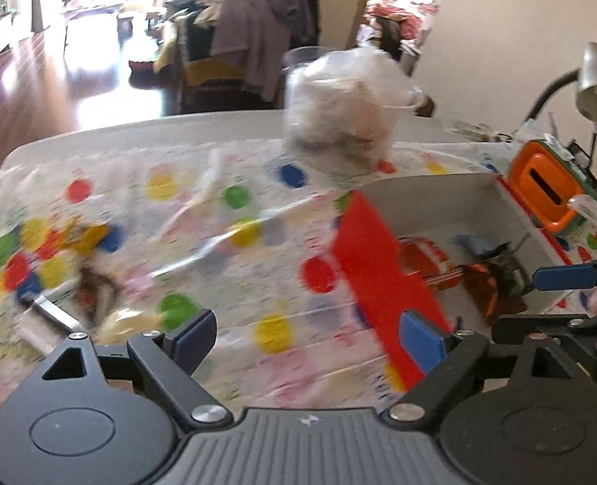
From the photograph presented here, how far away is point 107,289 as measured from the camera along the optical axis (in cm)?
30.1

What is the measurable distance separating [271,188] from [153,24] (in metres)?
3.309

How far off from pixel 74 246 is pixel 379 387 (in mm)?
370

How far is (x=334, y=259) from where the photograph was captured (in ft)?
1.367

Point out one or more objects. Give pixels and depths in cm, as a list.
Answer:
- dark packet [499, 280]: 36.7 cm
- red-sided box [383, 267]: 32.6 cm
- red packet [426, 255]: 39.6 cm
- dotted tablecloth [230, 248]: 39.5 cm

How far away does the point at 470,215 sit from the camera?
19.89 inches

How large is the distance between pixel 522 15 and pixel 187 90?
5.771 ft

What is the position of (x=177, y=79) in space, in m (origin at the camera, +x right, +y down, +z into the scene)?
(-0.754, -0.997, 1.807)

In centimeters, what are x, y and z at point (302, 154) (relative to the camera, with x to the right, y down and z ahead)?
(0.6, -14.3, 53.7)

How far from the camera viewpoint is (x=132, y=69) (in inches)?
79.95

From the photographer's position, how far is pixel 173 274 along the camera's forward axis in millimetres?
355

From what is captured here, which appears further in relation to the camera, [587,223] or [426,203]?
[587,223]

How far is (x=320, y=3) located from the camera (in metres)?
1.694

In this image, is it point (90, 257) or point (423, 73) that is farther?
point (423, 73)

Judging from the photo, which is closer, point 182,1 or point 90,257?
point 90,257

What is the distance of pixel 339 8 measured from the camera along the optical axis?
1751mm

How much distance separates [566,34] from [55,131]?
2525 mm

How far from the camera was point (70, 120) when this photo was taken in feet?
5.642
